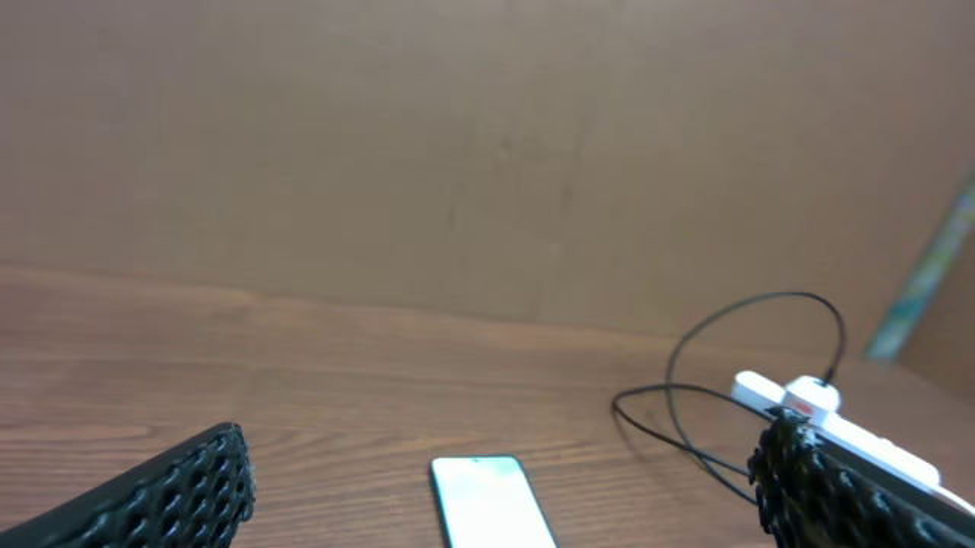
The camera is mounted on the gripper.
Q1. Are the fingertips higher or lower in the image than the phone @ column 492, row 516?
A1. Higher

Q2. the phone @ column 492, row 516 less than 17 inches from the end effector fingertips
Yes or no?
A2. Yes

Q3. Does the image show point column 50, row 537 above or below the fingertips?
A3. Below

